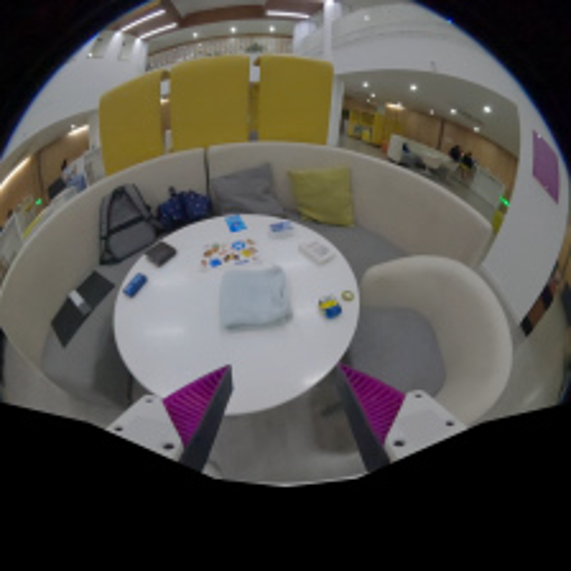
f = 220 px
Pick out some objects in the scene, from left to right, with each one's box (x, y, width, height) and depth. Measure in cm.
- gray backpack: [99, 184, 59, 81], 108.7 cm
- blue can: [122, 273, 26, 25], 62.4 cm
- black wallet: [145, 242, 31, 26], 73.6 cm
- sticker sheet: [201, 237, 59, 33], 79.6 cm
- gray pillow: [212, 163, 74, 54], 133.4 cm
- folded light blue cloth: [219, 265, 72, 64], 62.6 cm
- blue packet: [224, 214, 23, 18], 92.3 cm
- yellow-green pillow: [288, 168, 66, 59], 134.4 cm
- white box: [298, 242, 36, 23], 76.7 cm
- blue and yellow object: [319, 296, 23, 23], 60.6 cm

